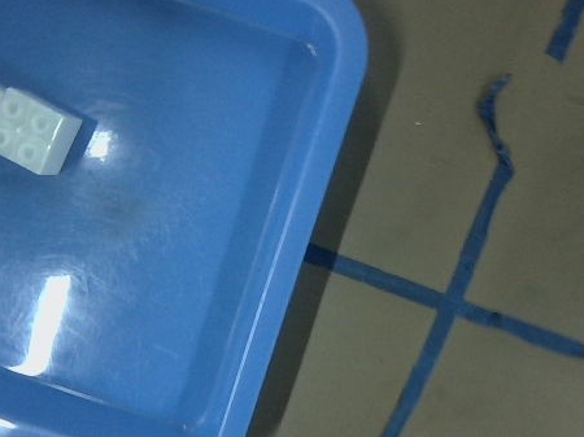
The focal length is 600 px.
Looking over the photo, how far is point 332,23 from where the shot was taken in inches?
10.77

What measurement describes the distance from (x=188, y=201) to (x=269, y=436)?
0.14 metres

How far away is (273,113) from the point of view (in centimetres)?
31.1

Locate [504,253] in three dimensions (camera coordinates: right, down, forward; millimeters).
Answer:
(110, 18, 305)

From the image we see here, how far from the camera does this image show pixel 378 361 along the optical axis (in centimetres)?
31.7

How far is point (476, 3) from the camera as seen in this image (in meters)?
0.30

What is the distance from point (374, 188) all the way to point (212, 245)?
9.1 centimetres

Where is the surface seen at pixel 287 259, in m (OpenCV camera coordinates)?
(-0.002, 0.020, 0.286)

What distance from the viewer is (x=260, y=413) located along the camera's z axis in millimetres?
327

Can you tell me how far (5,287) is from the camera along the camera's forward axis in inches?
13.25

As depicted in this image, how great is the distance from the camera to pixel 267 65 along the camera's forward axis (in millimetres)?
309

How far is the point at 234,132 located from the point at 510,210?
148mm

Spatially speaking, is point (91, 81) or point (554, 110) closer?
point (554, 110)

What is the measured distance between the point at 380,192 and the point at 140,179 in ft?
0.41

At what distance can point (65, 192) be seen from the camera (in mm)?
328

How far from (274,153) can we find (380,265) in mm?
80

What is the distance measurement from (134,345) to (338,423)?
0.12 metres

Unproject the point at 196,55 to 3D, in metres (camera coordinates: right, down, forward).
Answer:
(-0.048, -0.083, 0.313)

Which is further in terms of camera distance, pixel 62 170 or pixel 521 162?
pixel 62 170

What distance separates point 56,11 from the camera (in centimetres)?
32.0
